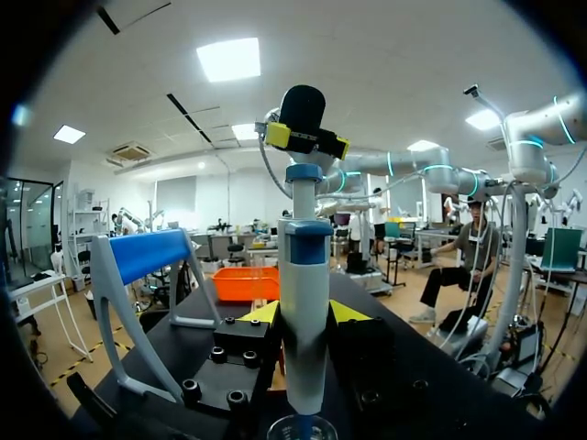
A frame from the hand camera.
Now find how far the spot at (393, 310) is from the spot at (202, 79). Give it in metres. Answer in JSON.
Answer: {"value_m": 3.38}
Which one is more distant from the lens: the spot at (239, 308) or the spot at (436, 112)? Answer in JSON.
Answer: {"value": "spot at (436, 112)"}
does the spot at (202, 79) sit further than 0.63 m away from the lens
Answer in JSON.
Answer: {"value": true}
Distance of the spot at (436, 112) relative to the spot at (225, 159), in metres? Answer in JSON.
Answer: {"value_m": 4.38}
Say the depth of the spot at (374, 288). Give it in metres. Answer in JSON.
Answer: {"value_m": 2.35}
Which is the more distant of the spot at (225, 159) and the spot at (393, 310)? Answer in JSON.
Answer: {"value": "spot at (225, 159)"}
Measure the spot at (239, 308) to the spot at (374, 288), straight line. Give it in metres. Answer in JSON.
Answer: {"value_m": 2.17}
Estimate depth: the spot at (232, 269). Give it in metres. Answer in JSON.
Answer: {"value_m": 0.76}
